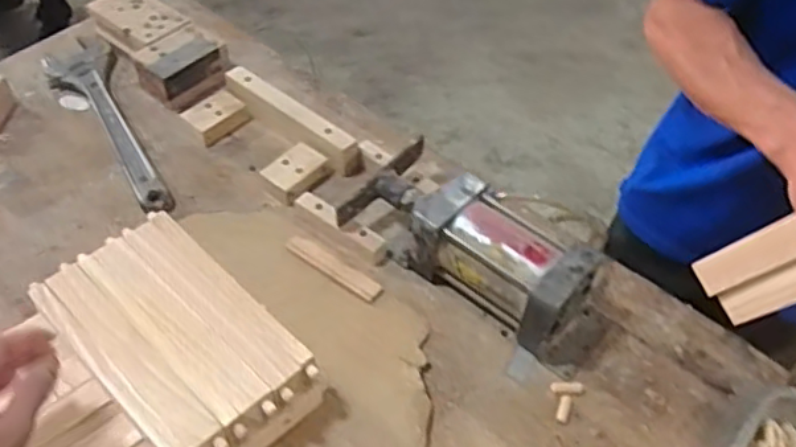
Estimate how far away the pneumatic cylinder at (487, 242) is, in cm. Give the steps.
Opposite edges: (375, 172), (604, 332)
Real span ≈ 31.4 cm
Apparent span = √((604 - 375)² + (332 - 172)²) = 279 px
Focal length ≈ 740 px
Distance = focal length · real span / apparent span = 740 · 31.4 / 279 = 83.3 cm
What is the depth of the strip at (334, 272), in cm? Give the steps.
Opposite edges: (289, 238), (377, 296)
Real span ≈ 12.1 cm
Apparent span = √((377 - 289)² + (296 - 238)²) = 105 px
Distance = focal length · real span / apparent span = 740 · 12.1 / 105 = 85.3 cm
